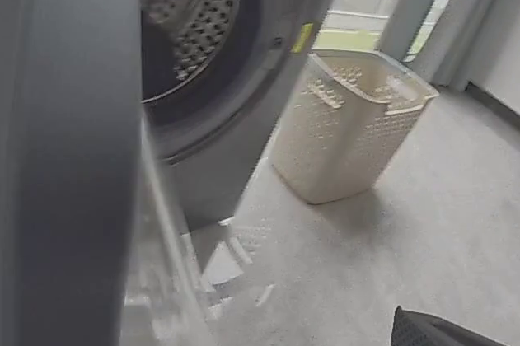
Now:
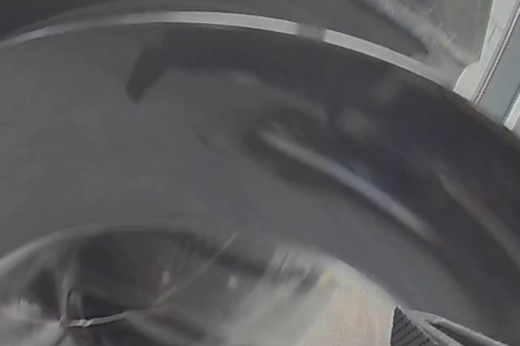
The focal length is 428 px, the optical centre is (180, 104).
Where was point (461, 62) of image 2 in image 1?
out of view
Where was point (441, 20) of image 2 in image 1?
out of view
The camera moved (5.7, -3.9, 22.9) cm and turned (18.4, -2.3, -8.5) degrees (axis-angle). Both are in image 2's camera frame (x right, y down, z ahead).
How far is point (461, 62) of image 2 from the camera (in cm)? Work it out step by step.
Match in image 1: out of view, so can't triangulate
Estimated depth ≈ 38.6 cm
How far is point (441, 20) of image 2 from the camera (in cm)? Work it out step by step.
Match in image 1: out of view, so can't triangulate
Estimated depth ≈ 34.5 cm
